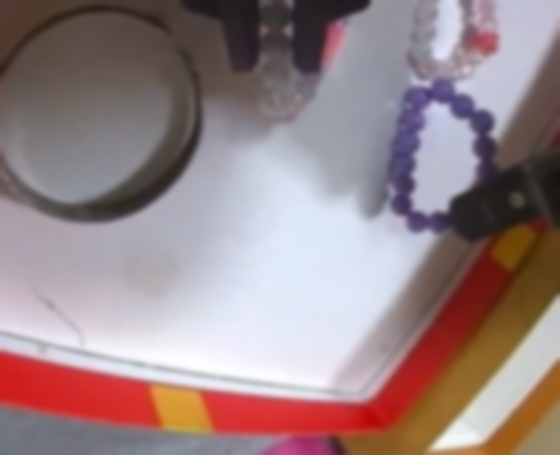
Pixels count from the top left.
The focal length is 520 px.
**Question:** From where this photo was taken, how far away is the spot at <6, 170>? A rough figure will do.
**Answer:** About 13 centimeters

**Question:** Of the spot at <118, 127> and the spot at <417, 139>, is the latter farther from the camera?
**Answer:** Yes

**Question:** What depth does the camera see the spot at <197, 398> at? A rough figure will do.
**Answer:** About 21 centimeters

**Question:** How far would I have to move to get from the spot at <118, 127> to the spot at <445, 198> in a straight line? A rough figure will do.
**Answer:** About 16 centimeters

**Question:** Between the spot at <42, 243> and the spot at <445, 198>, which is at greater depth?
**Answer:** The spot at <445, 198>

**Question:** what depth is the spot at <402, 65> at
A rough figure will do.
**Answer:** About 18 centimeters

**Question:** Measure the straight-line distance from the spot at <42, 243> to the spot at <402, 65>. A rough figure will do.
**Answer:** About 14 centimeters

